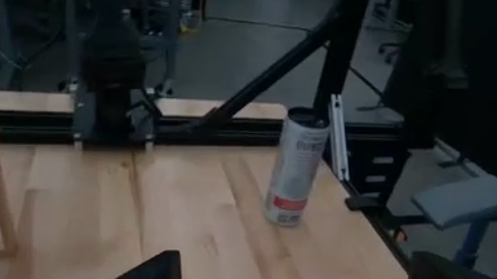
camera range to the white canned beverage: 49 cm
gripper opening for the white canned beverage: 5 cm
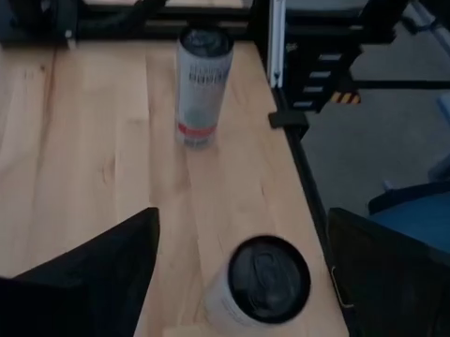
camera range to the can near column 257, row 294: 18 cm
